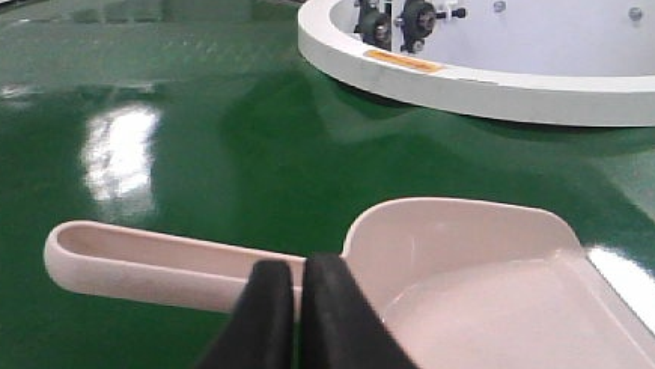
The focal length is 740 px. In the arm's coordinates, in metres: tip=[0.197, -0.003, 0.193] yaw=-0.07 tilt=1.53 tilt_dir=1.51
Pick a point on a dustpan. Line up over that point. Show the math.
Dustpan: pixel (511, 306)
Where the gripper would land: below the picture
Gap right in the picture ≈ 0.115 m
Gap up in the picture ≈ 0.229 m
Picture right, in the arm's axes = (cos(yaw), sin(yaw)) = (cos(-0.07), sin(-0.07)) = (0.998, -0.070)
Picture up, in the arm's axes = (-sin(yaw), cos(yaw)) = (0.070, 0.998)
Move = gap right * picture right + gap up * picture up = 0.115 * (0.998, -0.070) + 0.229 * (0.070, 0.998) = (0.131, 0.220) m
New position = tip + move = (0.197, -0.003) + (0.131, 0.220) = (0.328, 0.217) m
Length of the move = sqrt(0.131^2 + 0.220^2) = 0.256 m
Lined up before the move (within 0.02 m)? 0.256 >= 0.02, so no
